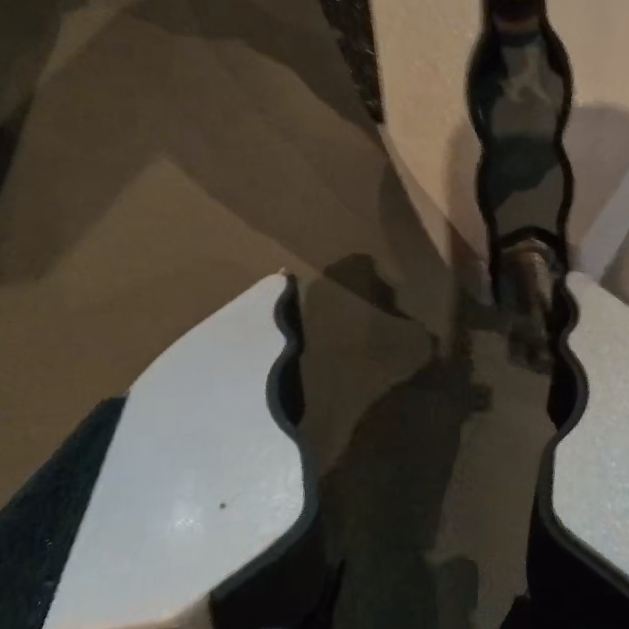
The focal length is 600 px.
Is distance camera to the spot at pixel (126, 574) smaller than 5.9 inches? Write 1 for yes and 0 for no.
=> 1
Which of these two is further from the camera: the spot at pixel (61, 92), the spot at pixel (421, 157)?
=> the spot at pixel (61, 92)
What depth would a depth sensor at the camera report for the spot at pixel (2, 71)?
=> around 9.3 inches
